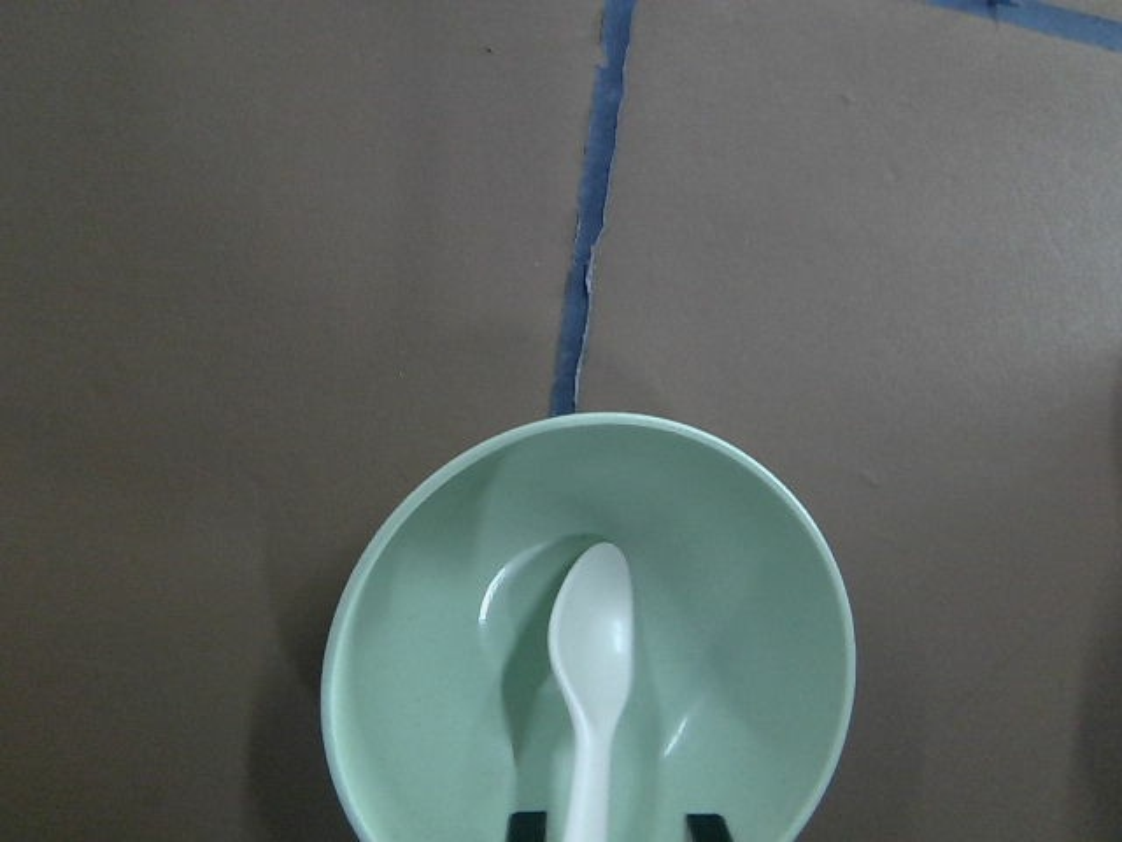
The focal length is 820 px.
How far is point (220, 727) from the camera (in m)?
0.24
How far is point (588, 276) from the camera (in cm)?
25.5
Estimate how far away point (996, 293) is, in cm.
28.0
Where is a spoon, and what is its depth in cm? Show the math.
Position in the image: (593, 649)
Endpoints: (561, 692), (630, 692)
Apparent size = 630 - 561 = 69 px
Physical size ≈ 2.0 cm
Depth = focal length · physical size / apparent size = 820 · 2.0 / 69 = 23.8 cm
